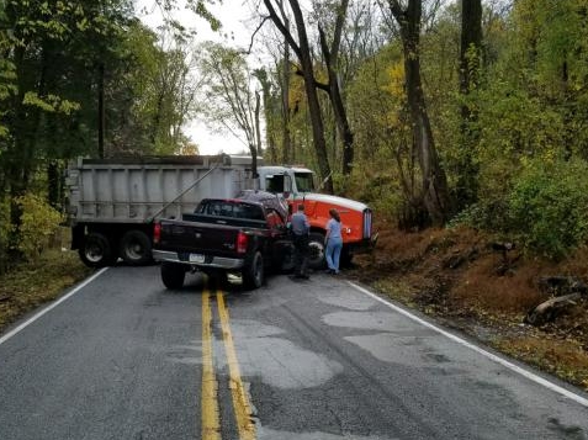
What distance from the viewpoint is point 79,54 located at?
75.9 ft

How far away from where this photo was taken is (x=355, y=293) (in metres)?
13.3

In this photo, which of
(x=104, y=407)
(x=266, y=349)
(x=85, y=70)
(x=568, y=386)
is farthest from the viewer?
(x=85, y=70)

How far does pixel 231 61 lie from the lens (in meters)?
25.2

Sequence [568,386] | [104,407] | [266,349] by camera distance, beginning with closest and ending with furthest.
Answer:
[104,407] → [568,386] → [266,349]

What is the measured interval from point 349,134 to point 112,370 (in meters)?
21.2

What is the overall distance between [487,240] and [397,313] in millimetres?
4801

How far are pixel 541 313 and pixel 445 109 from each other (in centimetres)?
1093

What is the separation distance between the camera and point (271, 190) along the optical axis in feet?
62.7

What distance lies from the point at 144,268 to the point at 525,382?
493 inches

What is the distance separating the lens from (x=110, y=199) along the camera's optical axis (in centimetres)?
1754

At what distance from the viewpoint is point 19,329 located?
372 inches

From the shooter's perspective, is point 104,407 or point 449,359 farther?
point 449,359

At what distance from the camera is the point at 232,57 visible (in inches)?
994

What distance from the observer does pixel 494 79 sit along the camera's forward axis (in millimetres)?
16384

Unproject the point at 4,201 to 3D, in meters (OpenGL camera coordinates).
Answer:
(-9.99, 0.62, -20.71)

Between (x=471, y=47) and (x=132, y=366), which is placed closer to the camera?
(x=132, y=366)

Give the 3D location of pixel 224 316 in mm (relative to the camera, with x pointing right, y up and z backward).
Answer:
(-1205, -1683, -10414)

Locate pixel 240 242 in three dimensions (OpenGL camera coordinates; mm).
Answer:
(-1121, -480, -12711)

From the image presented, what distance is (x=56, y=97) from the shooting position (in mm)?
15514

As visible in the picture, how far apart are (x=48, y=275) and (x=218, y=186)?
5.32 metres

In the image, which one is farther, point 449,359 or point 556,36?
point 556,36

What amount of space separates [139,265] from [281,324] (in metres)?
9.11
